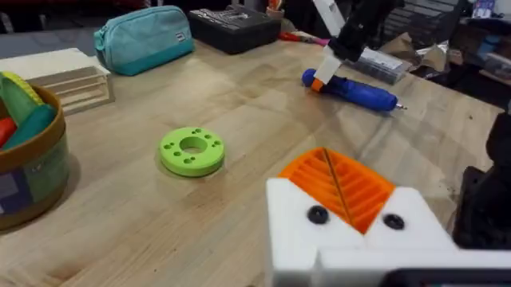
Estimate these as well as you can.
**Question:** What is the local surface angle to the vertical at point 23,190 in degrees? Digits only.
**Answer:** 3

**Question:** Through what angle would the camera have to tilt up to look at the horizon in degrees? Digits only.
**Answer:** 37

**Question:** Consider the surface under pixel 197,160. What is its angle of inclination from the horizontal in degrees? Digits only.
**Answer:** 3

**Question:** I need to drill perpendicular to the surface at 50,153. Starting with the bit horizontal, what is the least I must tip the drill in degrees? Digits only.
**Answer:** 5

